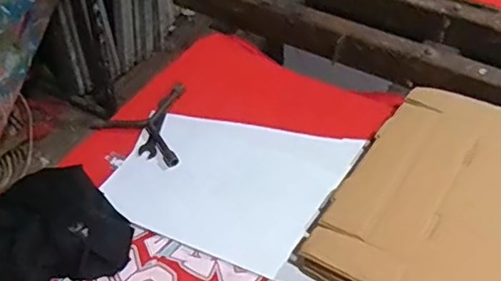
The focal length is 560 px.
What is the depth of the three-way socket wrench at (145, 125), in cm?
83.7
